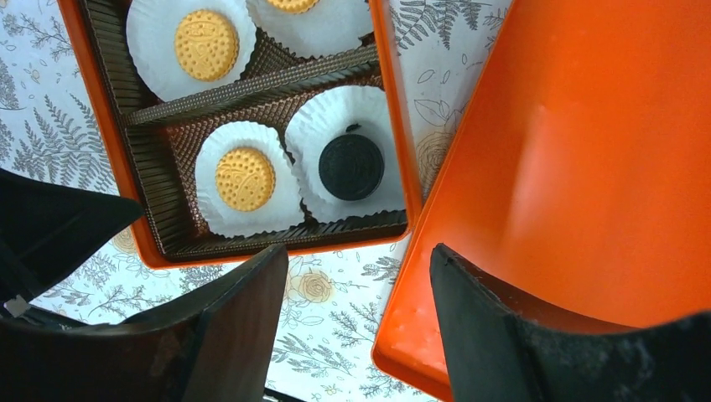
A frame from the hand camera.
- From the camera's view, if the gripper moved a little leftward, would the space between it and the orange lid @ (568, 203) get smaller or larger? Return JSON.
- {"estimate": "larger"}
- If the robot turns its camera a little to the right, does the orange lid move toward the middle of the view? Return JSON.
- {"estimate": "yes"}
